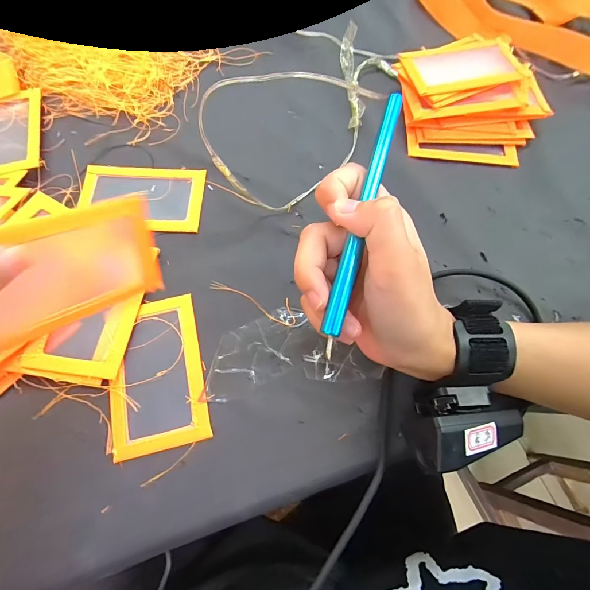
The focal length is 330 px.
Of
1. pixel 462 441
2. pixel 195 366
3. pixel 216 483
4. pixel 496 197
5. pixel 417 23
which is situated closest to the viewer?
pixel 462 441

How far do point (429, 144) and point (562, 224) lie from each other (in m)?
0.133

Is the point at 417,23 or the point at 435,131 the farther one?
the point at 417,23

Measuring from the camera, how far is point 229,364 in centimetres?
23.8

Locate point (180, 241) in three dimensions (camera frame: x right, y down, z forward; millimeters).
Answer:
(-95, -44, 273)

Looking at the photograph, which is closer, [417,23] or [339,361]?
[339,361]

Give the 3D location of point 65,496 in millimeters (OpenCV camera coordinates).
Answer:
(-142, 125, 204)

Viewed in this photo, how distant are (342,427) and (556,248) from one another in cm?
23.0

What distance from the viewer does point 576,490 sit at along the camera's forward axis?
0.834 metres

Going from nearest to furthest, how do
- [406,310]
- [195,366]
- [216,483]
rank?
[406,310] → [216,483] → [195,366]

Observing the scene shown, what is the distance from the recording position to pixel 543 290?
10.27 inches

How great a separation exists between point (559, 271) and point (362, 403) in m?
0.197

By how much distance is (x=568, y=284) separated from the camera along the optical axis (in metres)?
0.265

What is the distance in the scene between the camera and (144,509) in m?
0.205

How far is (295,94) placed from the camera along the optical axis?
1.094 feet

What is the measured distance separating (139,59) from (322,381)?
0.351 meters

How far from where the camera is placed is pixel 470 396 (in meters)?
0.194

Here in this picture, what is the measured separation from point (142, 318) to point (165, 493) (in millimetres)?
118

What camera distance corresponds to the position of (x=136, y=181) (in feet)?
0.954

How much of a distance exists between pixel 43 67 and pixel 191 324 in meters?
0.311

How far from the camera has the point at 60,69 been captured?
0.326 m

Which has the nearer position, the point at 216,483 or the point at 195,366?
the point at 216,483

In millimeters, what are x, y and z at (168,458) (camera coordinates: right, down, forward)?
(-83, 107, 216)
